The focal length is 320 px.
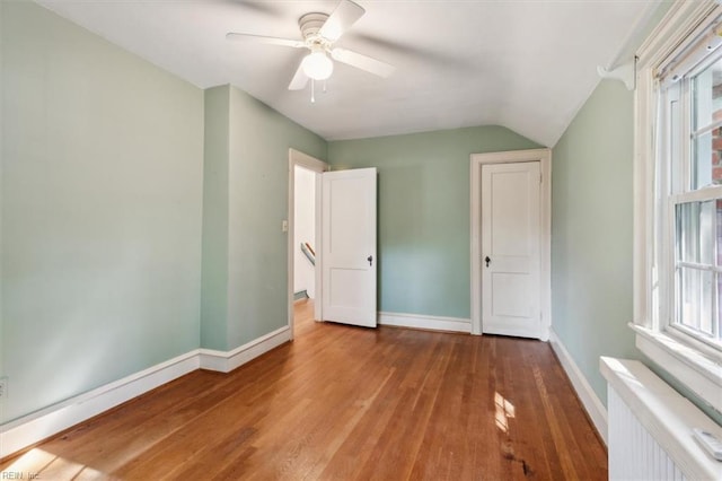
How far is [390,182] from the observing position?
4266 millimetres

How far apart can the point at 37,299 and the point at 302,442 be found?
172cm

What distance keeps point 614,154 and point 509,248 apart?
6.81 ft

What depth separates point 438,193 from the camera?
4059 mm

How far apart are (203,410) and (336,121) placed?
10.0ft

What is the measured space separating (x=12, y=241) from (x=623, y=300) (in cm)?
325

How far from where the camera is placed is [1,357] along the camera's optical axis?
5.56 ft

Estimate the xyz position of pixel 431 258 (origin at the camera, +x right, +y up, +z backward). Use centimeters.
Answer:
(89, -22, -407)

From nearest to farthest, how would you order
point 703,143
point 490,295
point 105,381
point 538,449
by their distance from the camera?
1. point 703,143
2. point 538,449
3. point 105,381
4. point 490,295

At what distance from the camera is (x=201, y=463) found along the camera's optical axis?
1671 millimetres

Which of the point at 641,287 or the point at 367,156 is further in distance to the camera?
the point at 367,156

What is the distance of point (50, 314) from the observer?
1893 mm

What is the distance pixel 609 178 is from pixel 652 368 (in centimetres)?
105

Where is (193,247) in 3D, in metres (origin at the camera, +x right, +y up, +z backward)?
(-1.47, -0.06, -2.83)

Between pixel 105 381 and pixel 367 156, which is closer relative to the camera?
pixel 105 381

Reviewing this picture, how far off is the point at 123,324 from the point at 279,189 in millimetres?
1819

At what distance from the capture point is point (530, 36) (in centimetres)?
195

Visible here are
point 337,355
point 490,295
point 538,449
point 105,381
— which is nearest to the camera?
point 538,449

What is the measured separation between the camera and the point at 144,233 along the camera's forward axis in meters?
2.43

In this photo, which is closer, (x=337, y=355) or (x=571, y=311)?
(x=571, y=311)

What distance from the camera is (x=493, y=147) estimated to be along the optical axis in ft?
12.6

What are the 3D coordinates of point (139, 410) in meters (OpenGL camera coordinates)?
(-1.50, -1.15, -2.18)

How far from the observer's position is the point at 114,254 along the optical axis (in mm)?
2227
